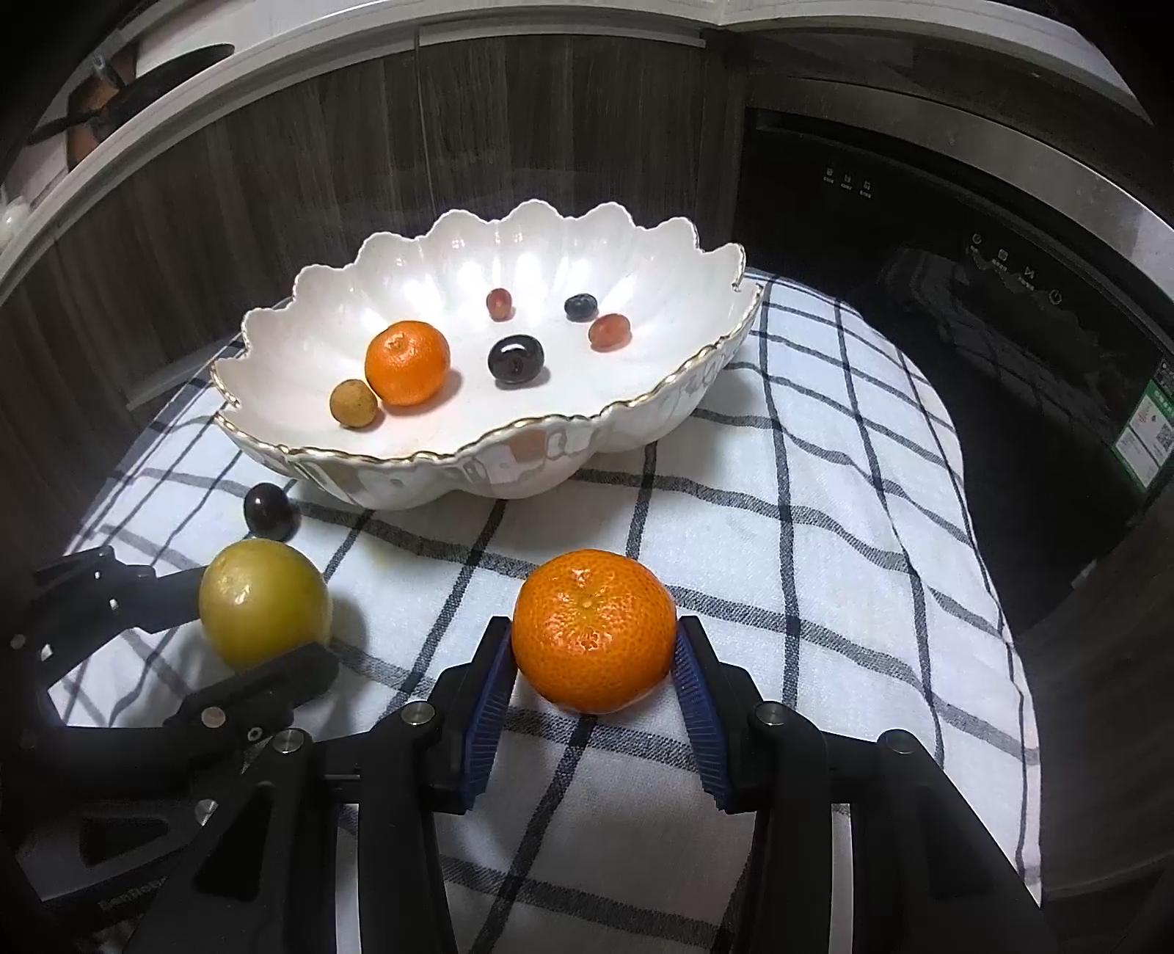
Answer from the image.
**If a robot misplaced the large orange @ (x=593, y=637) onto the yellow-green round fruit @ (x=263, y=597)'s location, which direction in the image fixes it, right or left?**
Right.

**Would nudging the yellow-green round fruit @ (x=263, y=597) rightward in the camera's view give it more room from the large orange @ (x=593, y=637)?**
No.

